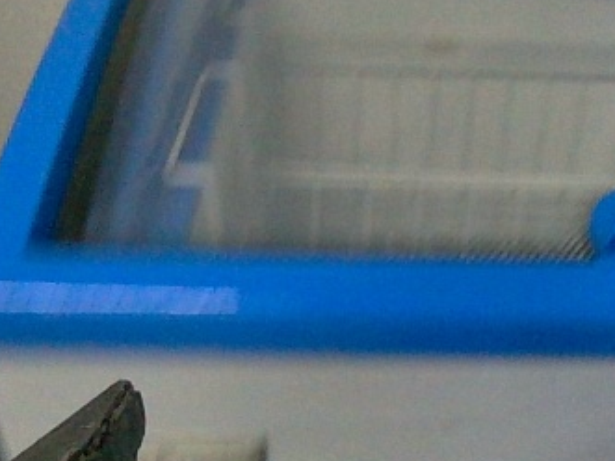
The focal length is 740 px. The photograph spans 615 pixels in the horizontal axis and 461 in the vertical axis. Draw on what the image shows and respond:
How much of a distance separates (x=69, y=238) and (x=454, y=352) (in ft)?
0.47

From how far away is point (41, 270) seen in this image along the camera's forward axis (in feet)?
0.82

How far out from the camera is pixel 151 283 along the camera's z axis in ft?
0.80

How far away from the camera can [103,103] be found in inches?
13.44

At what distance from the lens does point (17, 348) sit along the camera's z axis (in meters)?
0.25

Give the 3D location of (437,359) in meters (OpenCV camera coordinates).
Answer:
(0.046, 0.045, 0.255)

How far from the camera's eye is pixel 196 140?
0.38 meters

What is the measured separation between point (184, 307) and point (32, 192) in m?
0.08

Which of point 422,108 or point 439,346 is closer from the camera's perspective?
point 439,346

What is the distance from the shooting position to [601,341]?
0.809 feet

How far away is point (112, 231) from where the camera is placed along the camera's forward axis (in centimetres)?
30.0

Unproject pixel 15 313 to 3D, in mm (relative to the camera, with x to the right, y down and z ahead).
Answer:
(-92, 26, 241)

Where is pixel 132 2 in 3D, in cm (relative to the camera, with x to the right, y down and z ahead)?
(-9.1, -11.9, 40.3)

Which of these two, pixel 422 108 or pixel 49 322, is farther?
pixel 422 108

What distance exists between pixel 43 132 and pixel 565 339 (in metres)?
0.21

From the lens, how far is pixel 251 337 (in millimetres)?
246

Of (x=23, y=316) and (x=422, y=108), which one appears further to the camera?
(x=422, y=108)

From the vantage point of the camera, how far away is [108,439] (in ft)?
0.29

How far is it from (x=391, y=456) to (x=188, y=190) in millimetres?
154
